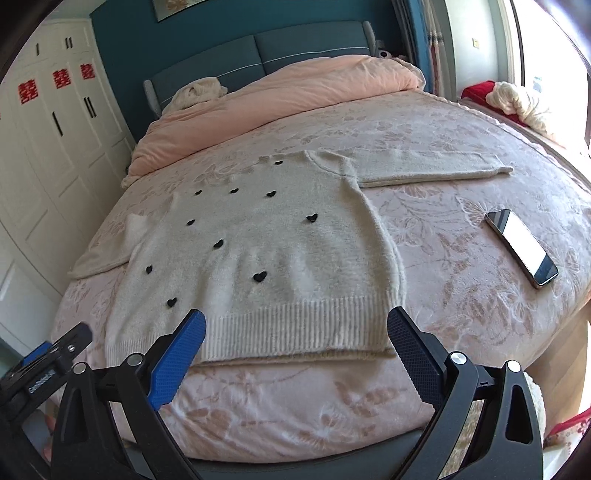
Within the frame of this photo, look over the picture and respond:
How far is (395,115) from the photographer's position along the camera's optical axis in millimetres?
724

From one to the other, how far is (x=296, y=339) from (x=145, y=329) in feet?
0.779

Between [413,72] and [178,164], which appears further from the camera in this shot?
[413,72]

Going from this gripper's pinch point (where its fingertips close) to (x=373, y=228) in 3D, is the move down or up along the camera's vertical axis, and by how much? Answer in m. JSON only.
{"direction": "up", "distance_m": 0.065}

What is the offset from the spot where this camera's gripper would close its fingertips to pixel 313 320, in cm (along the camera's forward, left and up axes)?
(11.2, -1.6, -4.2)

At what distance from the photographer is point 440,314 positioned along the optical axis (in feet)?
0.704

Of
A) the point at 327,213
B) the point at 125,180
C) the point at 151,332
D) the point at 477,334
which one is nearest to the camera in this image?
the point at 477,334

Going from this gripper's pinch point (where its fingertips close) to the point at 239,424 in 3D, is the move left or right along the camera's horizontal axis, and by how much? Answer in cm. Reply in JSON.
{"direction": "left", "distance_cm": 6.3}

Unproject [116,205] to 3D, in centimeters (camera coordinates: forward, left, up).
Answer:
(77.0, 79.6, 19.0)

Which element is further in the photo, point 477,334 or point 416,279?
point 416,279

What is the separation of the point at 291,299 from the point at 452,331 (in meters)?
0.192

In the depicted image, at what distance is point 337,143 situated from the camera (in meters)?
0.589

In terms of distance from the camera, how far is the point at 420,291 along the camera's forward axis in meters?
0.242

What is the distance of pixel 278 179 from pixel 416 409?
476 millimetres

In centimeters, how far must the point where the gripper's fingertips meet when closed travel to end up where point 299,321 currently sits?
12.4

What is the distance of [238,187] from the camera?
511mm

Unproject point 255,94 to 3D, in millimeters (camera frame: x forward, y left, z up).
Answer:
(884, 194, 718)

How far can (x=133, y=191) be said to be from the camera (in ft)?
2.638

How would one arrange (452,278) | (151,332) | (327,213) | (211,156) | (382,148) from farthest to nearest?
(211,156) > (382,148) > (327,213) > (151,332) > (452,278)

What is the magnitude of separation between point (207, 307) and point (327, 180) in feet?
1.051

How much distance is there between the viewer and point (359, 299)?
9.66 inches

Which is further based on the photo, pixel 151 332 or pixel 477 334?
pixel 151 332

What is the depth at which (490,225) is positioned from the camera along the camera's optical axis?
0.274 m

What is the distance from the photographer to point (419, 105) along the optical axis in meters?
0.802

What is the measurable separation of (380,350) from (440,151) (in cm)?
52.3

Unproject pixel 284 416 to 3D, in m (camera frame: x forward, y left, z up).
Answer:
(0.187, 0.012, -0.170)

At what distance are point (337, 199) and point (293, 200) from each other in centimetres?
8.0
